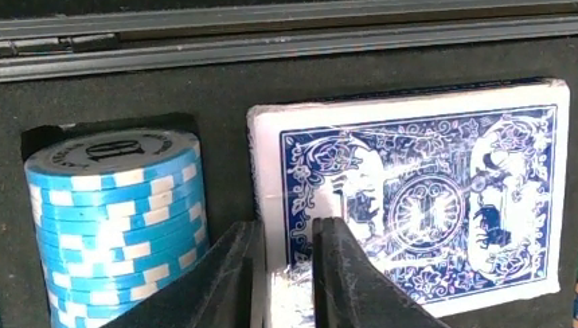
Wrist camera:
> Less than 80 mm between the lens and the spot at (135, 6)?
No
> I want to know how far the spot at (464, 191) is from the camera. In mm, please.
155 mm, roughly.
> i need the depth for the spot at (399, 258)
In mm, please.
154 mm from the camera.
> how far away is the spot at (135, 6) from the spot at (464, 191)
In mm, please.
approx 96 mm
> Which of the spot at (252, 274) and the spot at (502, 131) is at the greater distance from the camera?
The spot at (502, 131) is more distant.
